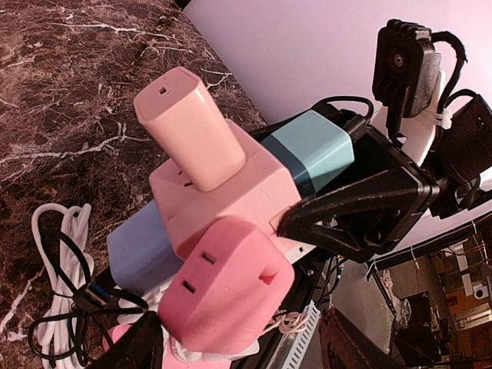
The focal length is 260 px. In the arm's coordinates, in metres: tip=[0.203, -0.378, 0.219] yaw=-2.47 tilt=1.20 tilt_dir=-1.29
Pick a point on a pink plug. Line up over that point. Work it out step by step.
Pink plug: at (217, 305)
Going straight down, the gripper lands at: (233, 326)
Offset right in the image ≈ -0.012 m
Offset up in the image ≈ 0.007 m
Image right, in the arm's axes = (cos(yaw), sin(yaw)) = (cos(-2.47), sin(-2.47)) = (-0.783, -0.622)
Image up, in the arm's axes = (-sin(yaw), cos(yaw)) = (0.622, -0.783)
Move = offset right · image right + offset up · image up = -0.012 · (-0.783, -0.622) + 0.007 · (0.622, -0.783) = (0.014, 0.002) m
New position = tip + move = (0.203, -0.378) + (0.014, 0.002) = (0.217, -0.376) m
Length of the move = √(0.014² + 0.002²) = 0.014 m
Lined up to begin with (within 0.02 m)? 0.014 < 0.02, so yes
